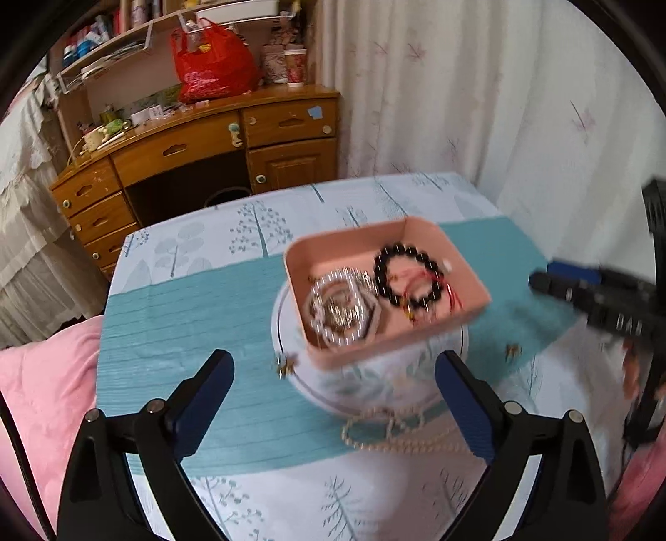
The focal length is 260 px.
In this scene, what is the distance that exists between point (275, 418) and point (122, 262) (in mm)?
327

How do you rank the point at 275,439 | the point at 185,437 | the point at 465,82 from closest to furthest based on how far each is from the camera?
the point at 185,437
the point at 275,439
the point at 465,82

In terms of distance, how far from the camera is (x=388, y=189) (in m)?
0.403

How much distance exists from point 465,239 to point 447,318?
18.4cm

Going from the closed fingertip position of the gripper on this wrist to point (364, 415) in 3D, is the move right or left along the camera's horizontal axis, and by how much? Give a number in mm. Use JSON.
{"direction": "right", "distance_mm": 28}

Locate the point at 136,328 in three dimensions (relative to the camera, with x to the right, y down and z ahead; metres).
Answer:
(-0.228, 0.053, 0.234)

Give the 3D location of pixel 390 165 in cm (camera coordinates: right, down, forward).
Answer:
(16.5, -32.4, 64.2)

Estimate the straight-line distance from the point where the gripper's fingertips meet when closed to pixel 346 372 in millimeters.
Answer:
101

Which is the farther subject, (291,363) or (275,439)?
(291,363)

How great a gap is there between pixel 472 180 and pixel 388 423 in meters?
0.510

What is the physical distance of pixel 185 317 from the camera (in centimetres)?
24.8

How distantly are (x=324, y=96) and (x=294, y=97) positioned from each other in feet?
0.350

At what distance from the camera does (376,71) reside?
1.728 feet

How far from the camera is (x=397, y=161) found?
62.9 centimetres

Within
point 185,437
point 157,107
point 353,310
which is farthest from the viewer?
point 157,107

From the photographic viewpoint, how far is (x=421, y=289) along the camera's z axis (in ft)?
0.895

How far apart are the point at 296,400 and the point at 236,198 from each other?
3.770 feet

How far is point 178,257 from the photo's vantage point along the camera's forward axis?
303 mm

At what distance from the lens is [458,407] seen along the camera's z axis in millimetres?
83

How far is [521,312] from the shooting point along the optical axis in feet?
0.842

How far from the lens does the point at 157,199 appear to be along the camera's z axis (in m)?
0.934

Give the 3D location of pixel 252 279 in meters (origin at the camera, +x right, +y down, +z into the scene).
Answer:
(-0.089, -0.003, 0.281)

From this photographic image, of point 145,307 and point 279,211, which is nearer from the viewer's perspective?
point 145,307

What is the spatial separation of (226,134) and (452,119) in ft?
2.232

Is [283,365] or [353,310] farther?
[353,310]

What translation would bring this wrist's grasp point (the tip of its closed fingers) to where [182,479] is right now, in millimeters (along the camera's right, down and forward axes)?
(-36, 13, -90)

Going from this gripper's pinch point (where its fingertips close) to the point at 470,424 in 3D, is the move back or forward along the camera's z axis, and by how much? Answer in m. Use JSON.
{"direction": "back", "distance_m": 0.059}
